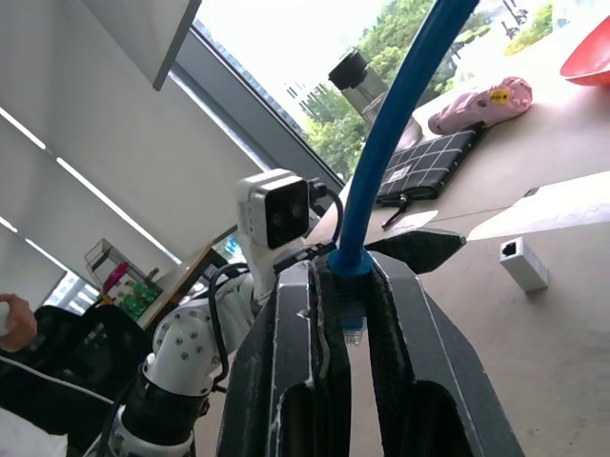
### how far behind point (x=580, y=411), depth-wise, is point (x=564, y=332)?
Point (x=564, y=332) is 4 cm farther back.

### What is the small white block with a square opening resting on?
The table

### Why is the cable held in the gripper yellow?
The cable held in the gripper is actually blue, not yellow.

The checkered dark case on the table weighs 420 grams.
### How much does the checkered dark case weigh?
420 grams

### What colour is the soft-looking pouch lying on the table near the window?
Pink

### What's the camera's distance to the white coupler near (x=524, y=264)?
26 cm.

